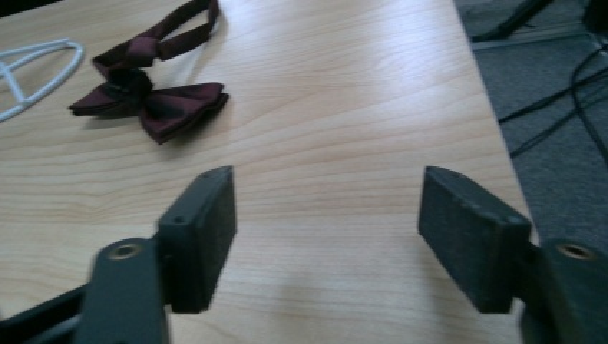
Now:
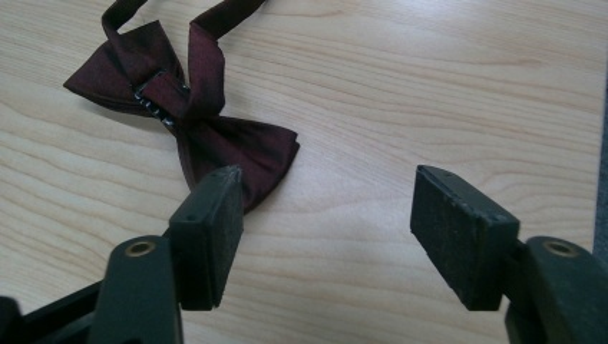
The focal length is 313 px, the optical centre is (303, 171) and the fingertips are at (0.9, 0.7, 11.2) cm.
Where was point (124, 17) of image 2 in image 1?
[113, 61]
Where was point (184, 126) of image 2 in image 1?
[142, 100]
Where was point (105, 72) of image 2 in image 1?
[97, 95]
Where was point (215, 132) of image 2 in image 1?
[162, 94]
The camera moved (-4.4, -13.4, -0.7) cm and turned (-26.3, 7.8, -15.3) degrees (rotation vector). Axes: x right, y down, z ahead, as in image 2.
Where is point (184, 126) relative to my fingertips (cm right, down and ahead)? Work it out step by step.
Match in image 1: (142, 100)
Lens distortion: small
Corrected for the turn = (142, 100) rotated by (26.3, -7.8, 15.3) degrees = (79, -173)
Parallax in y = -173 - 126 = -299 px
Pixels from centre = -173 - 171 = -344 px
Depth = (focal length * move down - pixels from centre * move ahead) / parallax = (313 * (-13.4) - (-344) * (-0.7)) / (-299) = (-4194.2 - 240.8) / (-299) = -4435 / (-299) = 14.8 cm
Right of the camera = (x - centre x) * depth / focal length = (184 - 303) * 14.8 / 313 = -5.6 cm
Down from the camera = (y - centre y) * depth / focal length = (126 - 171) * 14.8 / 313 = -2.1 cm
From the fingertips = (right, down, depth) - fingertips = (-5.6, -2.1, 14.8) - (0.9, 0.7, 11.2) = (-6.5, -2.8, 3.6) cm
Between the fingers? no
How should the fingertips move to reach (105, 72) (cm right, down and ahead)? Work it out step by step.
Match in image 1: (97, 95)
Lens distortion: small
Corrected for the turn = (97, 95) rotated by (26.3, -7.8, 15.3) degrees = (5, -212)
Parallax in y = -212 - 72 = -284 px
Pixels from centre = -212 - 171 = -383 px
Depth = (focal length * move down - pixels from centre * move ahead) / parallax = (313 * (-13.4) - (-383) * (-0.7)) / (-284) = (-4194.2 - 268.1) / (-284) = -4462.3 / (-284) = 15.7 cm
Right of the camera = (x - centre x) * depth / focal length = (105 - 303) * 15.7 / 313 = -9.9 cm
Down from the camera = (y - centre y) * depth / focal length = (72 - 171) * 15.7 / 313 = -5.0 cm
From the fingertips = (right, down, depth) - fingertips = (-9.9, -5.0, 15.7) - (0.9, 0.7, 11.2) = (-10.8, -5.7, 4.5) cm
Between the fingers? no
